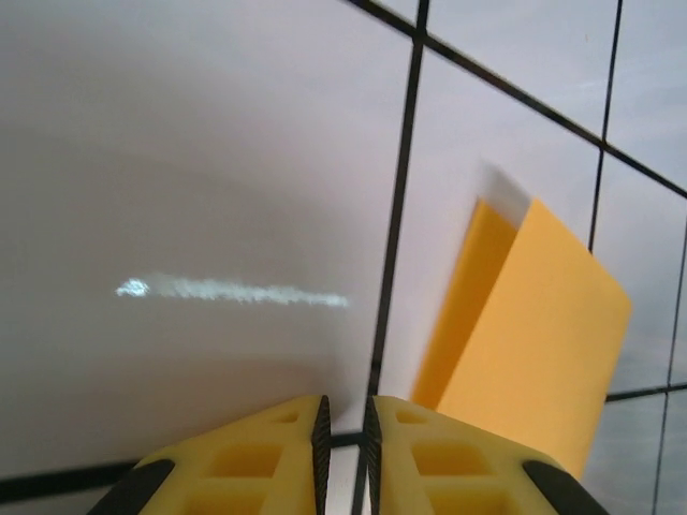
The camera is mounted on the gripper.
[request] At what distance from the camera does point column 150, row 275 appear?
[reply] 0.07m.
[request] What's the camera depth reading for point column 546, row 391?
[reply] 0.15m.
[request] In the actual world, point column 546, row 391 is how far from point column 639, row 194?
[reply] 0.10m.
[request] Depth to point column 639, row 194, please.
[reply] 0.18m.
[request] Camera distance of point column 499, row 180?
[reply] 0.13m.
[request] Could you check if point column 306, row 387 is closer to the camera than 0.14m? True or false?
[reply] True.
